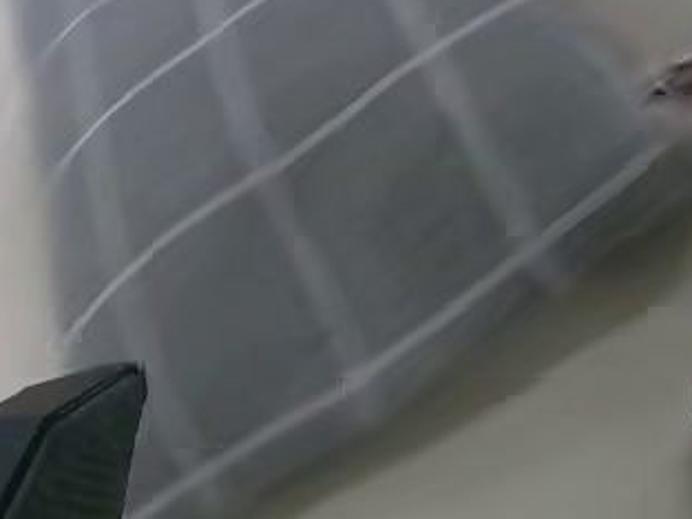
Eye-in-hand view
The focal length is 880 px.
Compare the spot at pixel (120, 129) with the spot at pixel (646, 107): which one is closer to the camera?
the spot at pixel (646, 107)
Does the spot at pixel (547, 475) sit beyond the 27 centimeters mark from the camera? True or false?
false
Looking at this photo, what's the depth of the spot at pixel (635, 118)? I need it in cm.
11.6 centimeters
